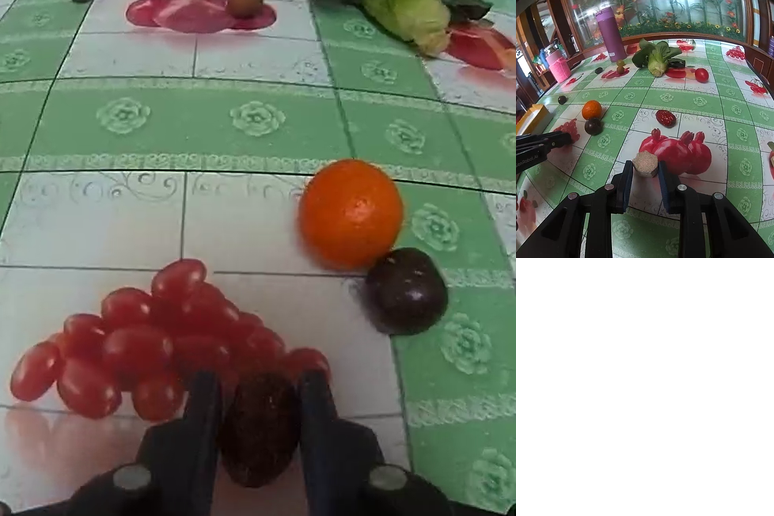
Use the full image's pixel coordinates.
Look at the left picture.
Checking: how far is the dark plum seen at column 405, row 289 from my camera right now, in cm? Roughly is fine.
14 centimeters.
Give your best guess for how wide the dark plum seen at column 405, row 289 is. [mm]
27 millimeters.
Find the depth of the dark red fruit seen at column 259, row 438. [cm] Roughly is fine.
11 centimeters.
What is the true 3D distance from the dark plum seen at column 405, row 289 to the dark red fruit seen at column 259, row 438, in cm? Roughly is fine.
6 centimeters.
